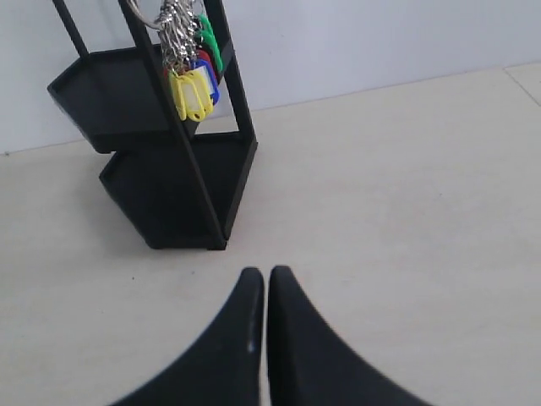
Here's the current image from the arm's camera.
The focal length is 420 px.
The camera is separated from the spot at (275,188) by 0.59 meters.
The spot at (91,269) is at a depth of 0.54 meters.
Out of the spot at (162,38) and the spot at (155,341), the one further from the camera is the spot at (155,341).
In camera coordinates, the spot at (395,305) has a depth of 0.42 meters.
